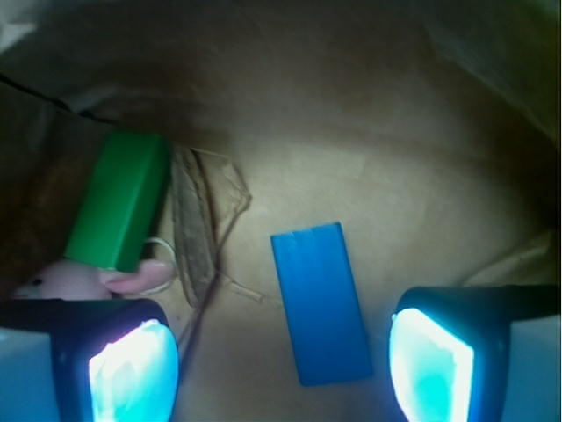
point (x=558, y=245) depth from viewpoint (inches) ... 4.1
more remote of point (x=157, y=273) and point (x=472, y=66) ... point (x=157, y=273)
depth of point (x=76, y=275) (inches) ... 4.8
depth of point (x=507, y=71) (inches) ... 2.9
